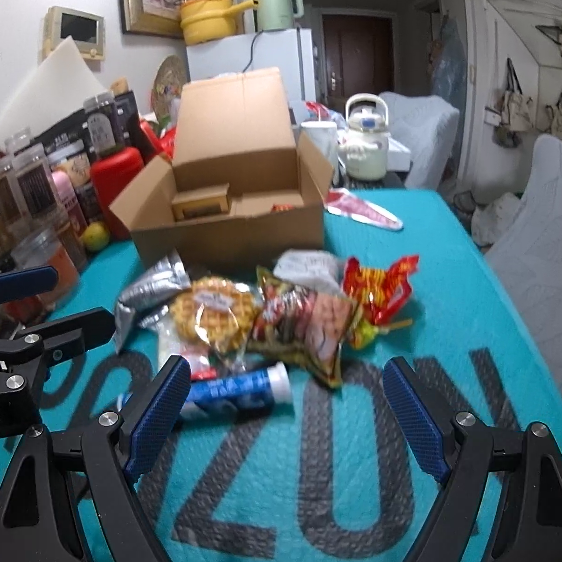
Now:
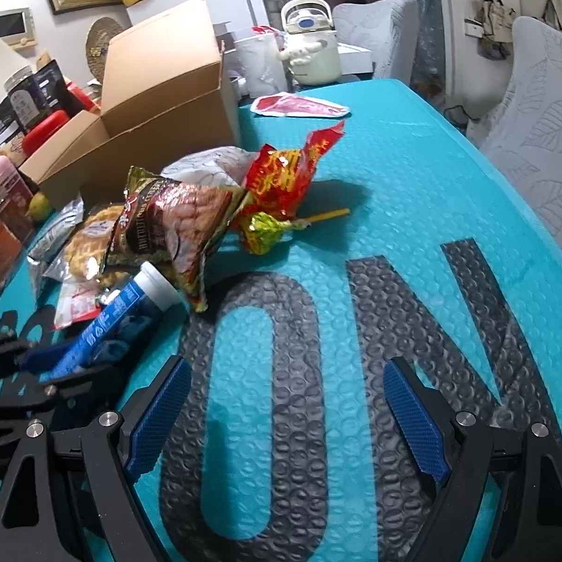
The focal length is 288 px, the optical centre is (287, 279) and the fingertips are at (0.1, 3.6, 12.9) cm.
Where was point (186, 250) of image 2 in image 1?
[328, 344]
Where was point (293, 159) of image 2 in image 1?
[380, 279]
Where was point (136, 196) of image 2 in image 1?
[279, 296]
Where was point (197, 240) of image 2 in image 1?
[335, 338]
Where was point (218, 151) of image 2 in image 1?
[321, 258]
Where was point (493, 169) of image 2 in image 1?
[504, 294]
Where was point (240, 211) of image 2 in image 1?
[359, 320]
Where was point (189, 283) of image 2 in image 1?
[329, 366]
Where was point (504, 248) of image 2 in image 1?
[505, 356]
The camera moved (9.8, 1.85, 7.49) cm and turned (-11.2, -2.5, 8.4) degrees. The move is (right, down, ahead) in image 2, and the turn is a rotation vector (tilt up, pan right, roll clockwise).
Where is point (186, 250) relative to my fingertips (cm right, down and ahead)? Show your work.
In image 1: (328, 344)
Lens distortion: small
With the camera's turn undone = (328, 344) rotated by (11.2, 2.5, -8.4) degrees = (345, 280)
Parallax in x = 345 - 186 = 159 px
Pixels from centre = 345 - 287 = 58 px
Depth = (focal length * move right - pixels from centre * move ahead) / parallax = (288 * 9.8 - 58 * 7.49) / 159 = (2822.4 - 434.42) / 159 = 2387.98 / 159 = 15.0 cm
Right of the camera ≈ -5.5 cm
Down from the camera ≈ -1.6 cm
Offset = (right, down, depth) - fingertips = (-5.5, -1.6, 15.0) - (0.1, 3.6, 12.9) = (-5.6, -5.2, 2.1) cm
Would closing now pinch that exact spot? no
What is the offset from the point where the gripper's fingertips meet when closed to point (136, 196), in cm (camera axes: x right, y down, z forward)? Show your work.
In image 1: (279, 296)
Lens distortion: too large to triangulate
Estimated depth ≈ 16.0 cm
Right of the camera ≈ -9.6 cm
Down from the camera ≈ -5.3 cm
Offset = (right, down, depth) - fingertips = (-9.6, -5.3, 16.0) - (0.1, 3.6, 12.9) = (-9.7, -8.9, 3.1) cm
Would closing now pinch that exact spot? no
